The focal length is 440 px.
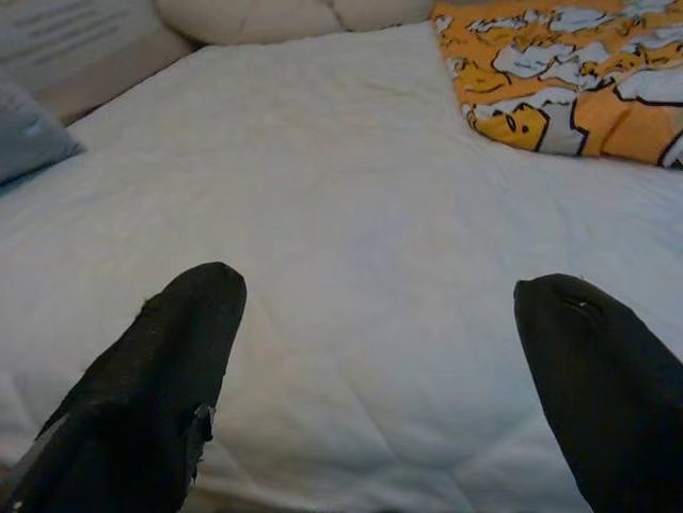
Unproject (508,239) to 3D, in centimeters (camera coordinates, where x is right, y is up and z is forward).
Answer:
(15.0, 1.7, 40.2)

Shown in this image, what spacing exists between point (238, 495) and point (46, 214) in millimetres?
451

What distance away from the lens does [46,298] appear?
425 millimetres

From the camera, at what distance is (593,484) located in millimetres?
73

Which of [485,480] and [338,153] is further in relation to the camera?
[338,153]

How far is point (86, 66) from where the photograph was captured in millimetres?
881

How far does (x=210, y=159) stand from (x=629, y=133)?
1.717 ft

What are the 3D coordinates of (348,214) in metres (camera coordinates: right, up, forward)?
(0.002, 0.047, 0.467)

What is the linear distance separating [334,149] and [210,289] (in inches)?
21.00

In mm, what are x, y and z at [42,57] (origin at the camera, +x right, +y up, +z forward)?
(-571, 378, 806)

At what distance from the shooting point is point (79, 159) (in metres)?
0.69

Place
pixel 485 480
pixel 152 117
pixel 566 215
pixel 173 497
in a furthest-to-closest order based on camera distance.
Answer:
pixel 152 117 > pixel 566 215 > pixel 485 480 > pixel 173 497

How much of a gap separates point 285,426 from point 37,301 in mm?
291

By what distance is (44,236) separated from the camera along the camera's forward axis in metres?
0.51

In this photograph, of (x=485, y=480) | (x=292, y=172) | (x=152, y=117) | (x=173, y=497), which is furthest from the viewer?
(x=152, y=117)

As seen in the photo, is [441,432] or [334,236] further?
[334,236]

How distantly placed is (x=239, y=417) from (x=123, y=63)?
94.6 centimetres

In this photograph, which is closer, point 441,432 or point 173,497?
point 173,497

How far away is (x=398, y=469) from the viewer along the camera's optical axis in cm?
29.7

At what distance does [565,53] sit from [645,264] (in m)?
0.55

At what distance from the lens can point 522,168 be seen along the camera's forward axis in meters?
0.49

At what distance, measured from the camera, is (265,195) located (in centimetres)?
52.3

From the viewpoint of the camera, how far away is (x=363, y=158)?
1.843ft
